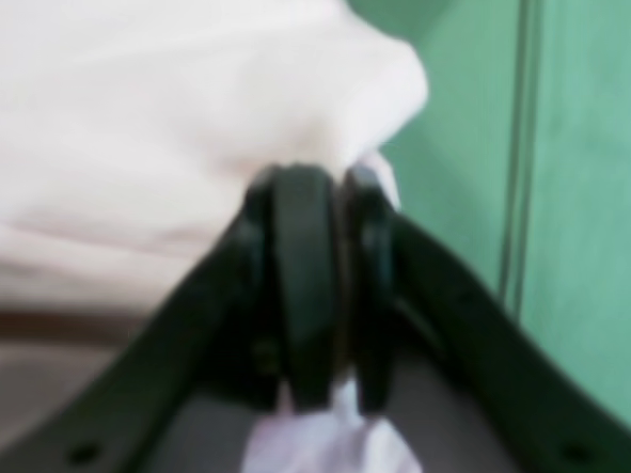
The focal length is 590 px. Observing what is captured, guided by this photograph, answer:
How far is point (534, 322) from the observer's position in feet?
0.68

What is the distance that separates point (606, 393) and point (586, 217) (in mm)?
65

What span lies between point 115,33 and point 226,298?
13.7cm

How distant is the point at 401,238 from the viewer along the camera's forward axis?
0.311ft

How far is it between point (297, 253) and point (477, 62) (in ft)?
0.53

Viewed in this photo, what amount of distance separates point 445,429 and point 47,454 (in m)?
0.05

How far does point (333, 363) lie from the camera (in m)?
0.10

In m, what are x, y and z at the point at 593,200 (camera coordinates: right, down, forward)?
(0.106, -0.014, 0.219)

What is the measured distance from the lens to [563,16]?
23.5cm

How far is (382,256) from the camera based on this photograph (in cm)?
9.2

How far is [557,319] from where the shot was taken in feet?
0.68

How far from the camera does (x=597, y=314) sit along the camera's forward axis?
0.21m

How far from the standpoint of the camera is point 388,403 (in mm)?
98

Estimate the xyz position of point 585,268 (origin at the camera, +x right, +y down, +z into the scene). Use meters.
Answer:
(0.100, 0.012, 0.214)

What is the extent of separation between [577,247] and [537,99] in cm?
5.9

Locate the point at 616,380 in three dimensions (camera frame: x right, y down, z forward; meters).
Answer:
(0.109, 0.052, 0.207)

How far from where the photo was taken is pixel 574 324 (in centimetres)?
20.9
